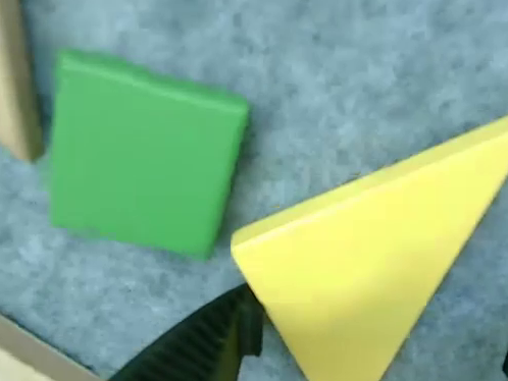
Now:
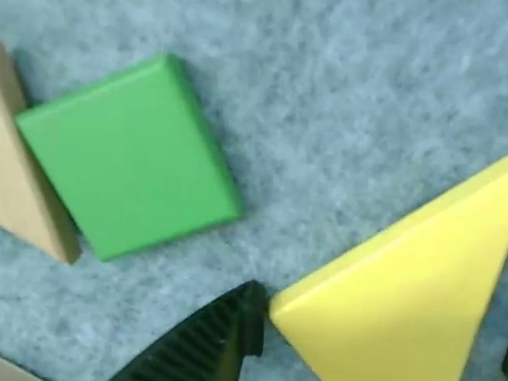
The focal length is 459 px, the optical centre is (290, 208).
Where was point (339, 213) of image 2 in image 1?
[340, 152]
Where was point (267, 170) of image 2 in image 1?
[279, 91]
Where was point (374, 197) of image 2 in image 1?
[384, 141]
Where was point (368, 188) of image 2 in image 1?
[378, 131]
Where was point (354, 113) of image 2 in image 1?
[385, 45]
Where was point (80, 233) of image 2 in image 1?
[45, 130]
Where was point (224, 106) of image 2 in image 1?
[245, 8]
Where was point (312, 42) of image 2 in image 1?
out of view
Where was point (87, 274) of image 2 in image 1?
[46, 179]
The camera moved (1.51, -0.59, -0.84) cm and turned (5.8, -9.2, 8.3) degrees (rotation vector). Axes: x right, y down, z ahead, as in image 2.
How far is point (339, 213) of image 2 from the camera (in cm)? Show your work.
Same point in image 1: (340, 152)
Lens distortion: small
Corrected for the turn = (340, 152) rotated by (-5.8, 9.2, -8.3) degrees = (410, 186)
Disparity in x = 410 − 339 = 71 px
Pixels from centre = 410 − 290 = 120 px
Depth = (focal length × move right − pixels from centre × move ahead) / disparity = (459 × 1.51 − 120 × (-0.84)) / 71 = (693.09 − (-100.8)) / 71 = 793.89 / 71 = 11.2 cm
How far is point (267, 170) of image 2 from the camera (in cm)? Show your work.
Same point in image 1: (279, 91)
Lens distortion: small
Corrected for the turn = (279, 91) rotated by (-5.8, 9.2, -8.3) degrees = (339, 136)
Disparity in x = 339 − 267 = 72 px
Pixels from centre = 339 − 290 = 49 px
Depth = (focal length × move right − pixels from centre × move ahead) / disparity = (459 × 1.51 − 49 × (-0.84)) / 72 = (693.09 − (-41.16)) / 72 = 734.25 / 72 = 10.2 cm
